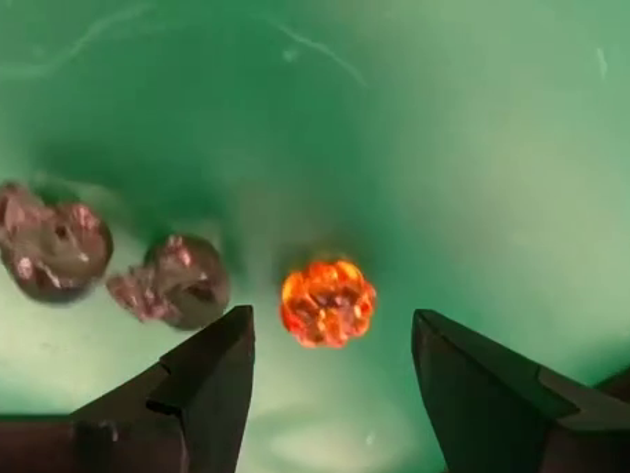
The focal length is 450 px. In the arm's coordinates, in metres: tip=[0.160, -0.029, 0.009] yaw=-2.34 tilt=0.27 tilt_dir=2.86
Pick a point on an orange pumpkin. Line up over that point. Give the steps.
Orange pumpkin: at (327, 302)
Going straight down, the gripper lands at: (336, 326)
Offset right in the picture: about -0.003 m
Offset up in the picture: about 0.009 m
Picture right, in the arm's axes = (cos(yaw), sin(yaw)) = (cos(-2.34), sin(-2.34)) = (-0.696, -0.718)
Picture up, in the arm's axes = (-sin(yaw), cos(yaw)) = (0.718, -0.696)
Move = offset right * picture right + offset up * picture up = -0.003 * (-0.696, -0.718) + 0.009 * (0.718, -0.696) = (0.009, -0.004) m
New position = tip + move = (0.160, -0.029) + (0.009, -0.004) = (0.169, -0.033) m
Distance to move = sqrt(0.009^2 + (-0.004)^2) = 0.010 m
Lined up already (within 0.02 m)? 0.010 < 0.02, so yes
